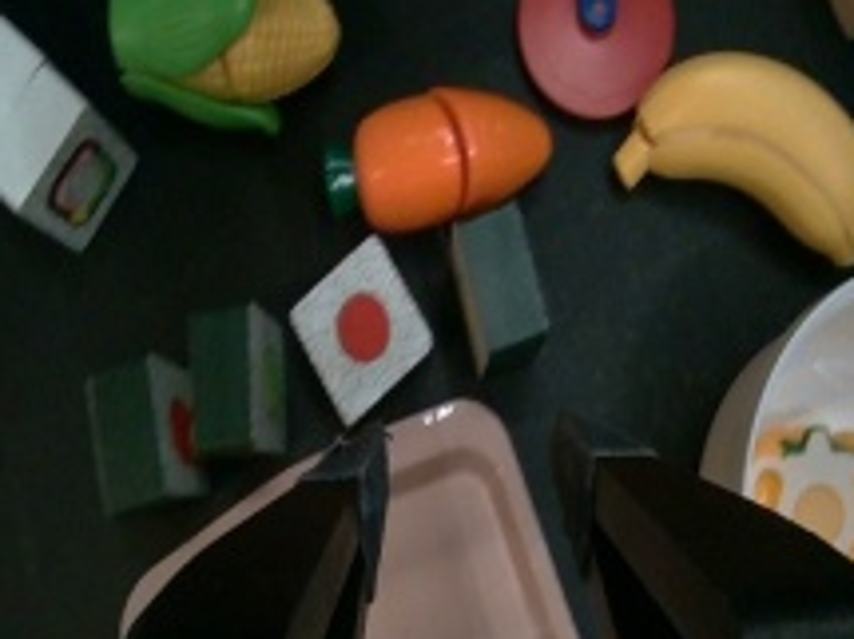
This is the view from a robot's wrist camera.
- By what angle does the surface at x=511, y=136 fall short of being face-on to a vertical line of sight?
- 23 degrees.
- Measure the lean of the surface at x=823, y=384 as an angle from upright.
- 72 degrees.
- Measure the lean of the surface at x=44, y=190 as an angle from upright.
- 1 degree.
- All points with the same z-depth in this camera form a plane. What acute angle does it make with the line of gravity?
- 75 degrees.
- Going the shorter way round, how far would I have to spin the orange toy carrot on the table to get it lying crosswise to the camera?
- 10 degrees.
